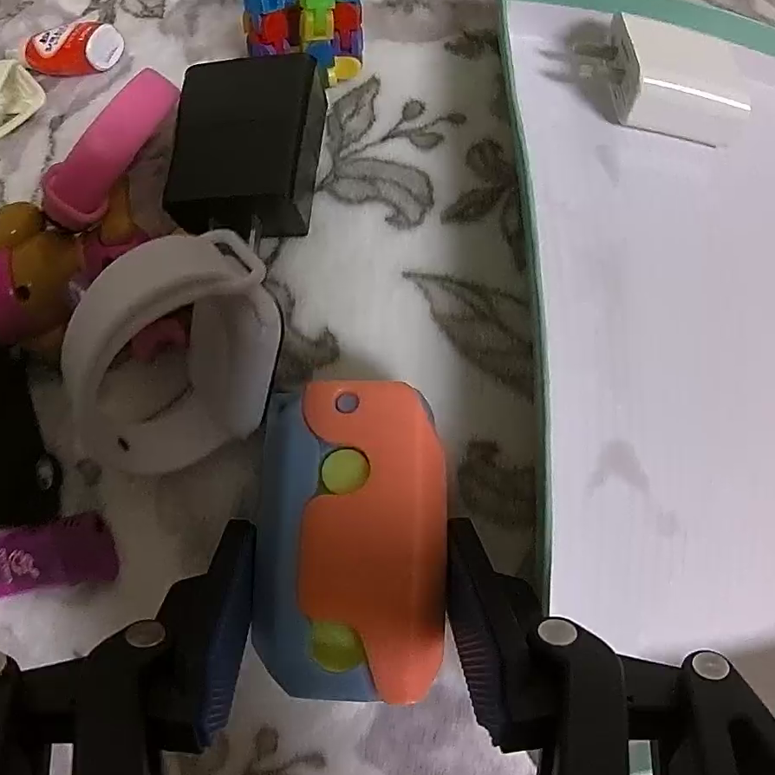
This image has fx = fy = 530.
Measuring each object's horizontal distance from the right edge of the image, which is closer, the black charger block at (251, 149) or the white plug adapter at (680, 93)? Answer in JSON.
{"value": "the white plug adapter"}
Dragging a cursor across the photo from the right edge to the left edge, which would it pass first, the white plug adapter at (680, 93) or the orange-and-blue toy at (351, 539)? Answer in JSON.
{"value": "the white plug adapter"}
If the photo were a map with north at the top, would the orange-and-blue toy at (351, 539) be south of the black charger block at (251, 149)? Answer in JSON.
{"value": "yes"}
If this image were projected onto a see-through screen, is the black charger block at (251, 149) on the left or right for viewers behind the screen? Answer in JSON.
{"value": "right"}
